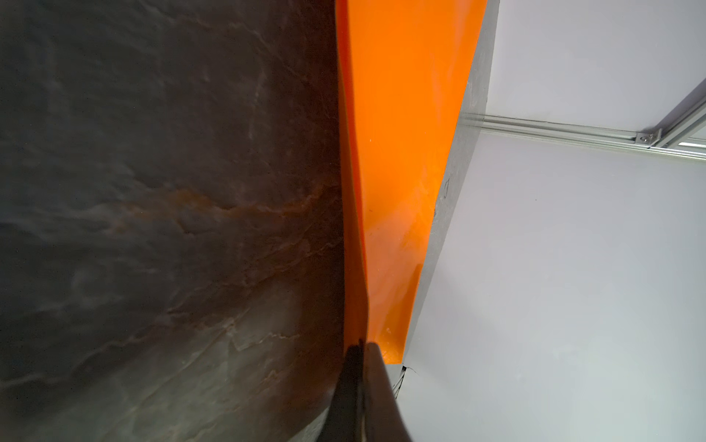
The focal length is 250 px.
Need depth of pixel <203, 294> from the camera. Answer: 3.5 inches.
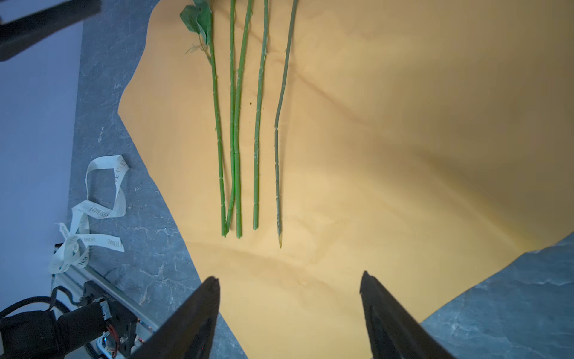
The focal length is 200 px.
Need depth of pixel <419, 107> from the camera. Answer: 7.0 inches.
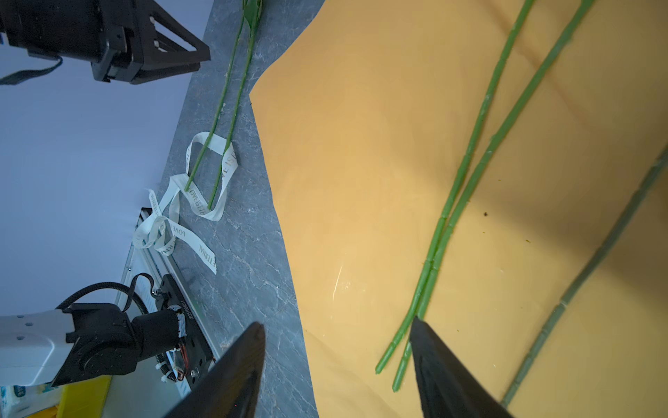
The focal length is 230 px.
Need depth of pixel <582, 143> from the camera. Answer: 5.8 inches.
